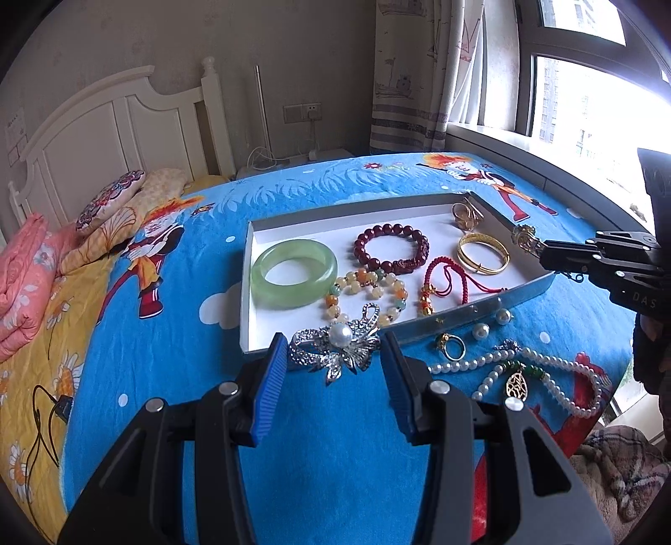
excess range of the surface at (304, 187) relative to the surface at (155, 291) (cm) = 17.1
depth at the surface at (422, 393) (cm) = 7.7
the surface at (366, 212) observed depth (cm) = 29.9
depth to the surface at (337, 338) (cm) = 11.5
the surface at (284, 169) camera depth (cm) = 49.5
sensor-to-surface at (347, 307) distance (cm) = 21.1
